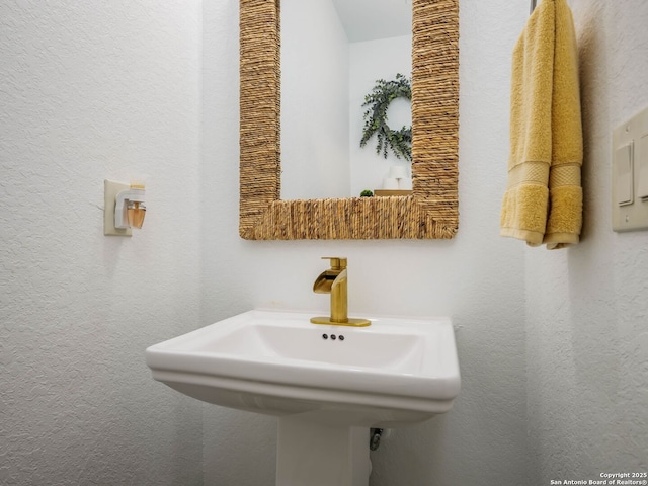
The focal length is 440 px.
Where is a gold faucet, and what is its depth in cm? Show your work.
Location: (337, 295)
Edges: (328, 256), (342, 325)
Apparent size = sqrt((342 - 328)^2 + (325 - 256)^2) = 70 px
Real size ≈ 15.7 cm
Depth = focal length * real size / apparent size = 440 * 15.7 / 70 = 98.7 cm
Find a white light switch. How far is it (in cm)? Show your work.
Location: (624, 174)
Edges: (624, 145), (624, 205)
Apparent size = 205 - 145 = 60 px
Real size ≈ 7.5 cm
Depth = focal length * real size / apparent size = 440 * 7.5 / 60 = 55.0 cm
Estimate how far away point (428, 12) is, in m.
1.022
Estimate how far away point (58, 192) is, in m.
0.814
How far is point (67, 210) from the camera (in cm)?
83.1
